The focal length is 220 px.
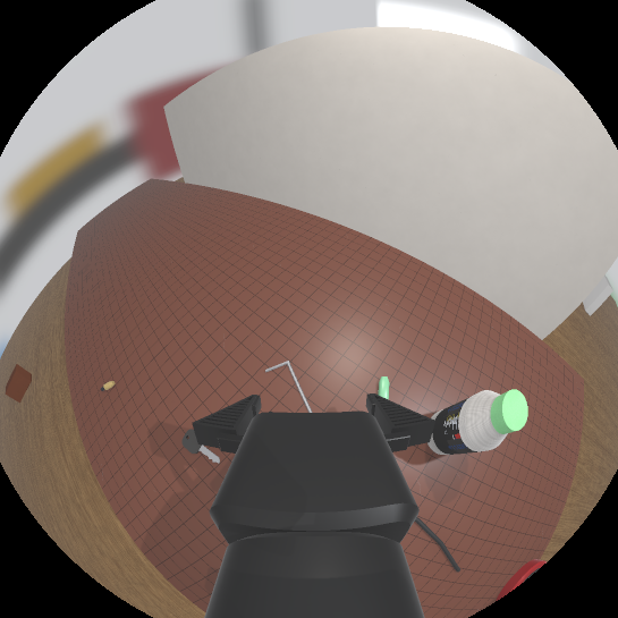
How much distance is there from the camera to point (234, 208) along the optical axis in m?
0.457

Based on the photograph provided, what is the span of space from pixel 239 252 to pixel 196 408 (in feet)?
0.836

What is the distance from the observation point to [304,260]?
0.324 m

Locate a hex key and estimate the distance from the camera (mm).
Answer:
(295,380), 212 mm

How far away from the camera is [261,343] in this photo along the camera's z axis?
24.3 centimetres

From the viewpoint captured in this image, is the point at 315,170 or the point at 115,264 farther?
the point at 315,170

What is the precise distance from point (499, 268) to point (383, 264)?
1.202 feet

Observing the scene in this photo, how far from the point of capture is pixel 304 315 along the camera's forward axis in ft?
0.863

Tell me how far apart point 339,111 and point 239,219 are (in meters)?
0.381

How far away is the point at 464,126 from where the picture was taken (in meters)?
0.235

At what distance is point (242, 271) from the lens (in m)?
0.316

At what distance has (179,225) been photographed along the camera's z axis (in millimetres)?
438

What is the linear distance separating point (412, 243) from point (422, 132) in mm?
304

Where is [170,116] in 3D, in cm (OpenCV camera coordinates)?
(-83.1, -115.4, 72.1)

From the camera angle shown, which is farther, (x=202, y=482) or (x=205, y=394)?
(x=205, y=394)

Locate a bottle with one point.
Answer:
[477, 422]

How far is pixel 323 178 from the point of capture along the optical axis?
0.570m

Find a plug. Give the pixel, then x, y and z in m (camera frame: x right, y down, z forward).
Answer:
[383, 387], at (0.075, 0.079, 0.198)

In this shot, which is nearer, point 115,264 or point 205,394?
point 205,394

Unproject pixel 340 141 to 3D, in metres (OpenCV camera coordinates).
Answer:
(0.083, -0.443, 0.444)
